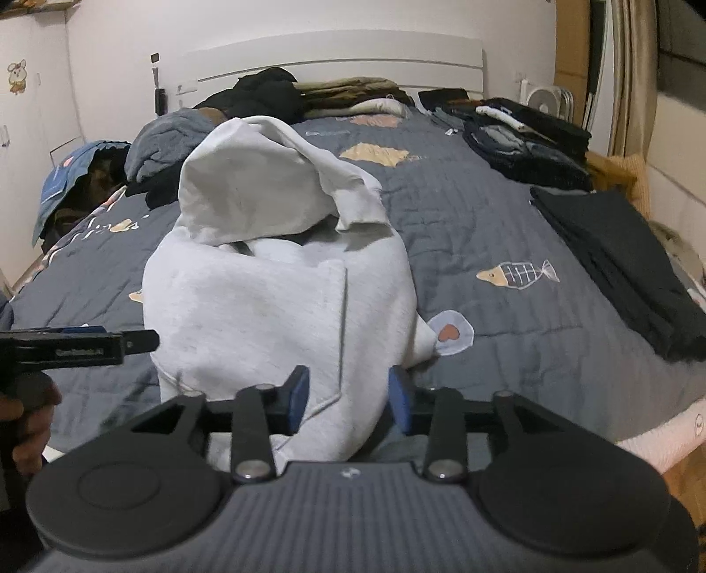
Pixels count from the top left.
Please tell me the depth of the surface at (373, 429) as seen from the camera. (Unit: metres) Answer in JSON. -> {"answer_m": 0.3}
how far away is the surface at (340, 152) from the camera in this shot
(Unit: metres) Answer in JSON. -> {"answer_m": 1.0}
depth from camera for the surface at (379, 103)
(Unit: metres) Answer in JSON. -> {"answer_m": 1.4}
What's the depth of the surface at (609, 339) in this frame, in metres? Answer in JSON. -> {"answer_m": 0.3}
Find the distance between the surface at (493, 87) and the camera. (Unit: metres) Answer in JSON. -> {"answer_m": 1.6}
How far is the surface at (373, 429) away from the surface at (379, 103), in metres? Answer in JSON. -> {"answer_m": 1.6}
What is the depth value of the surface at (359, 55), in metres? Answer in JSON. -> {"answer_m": 1.5}
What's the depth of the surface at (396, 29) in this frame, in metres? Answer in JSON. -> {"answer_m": 1.4}
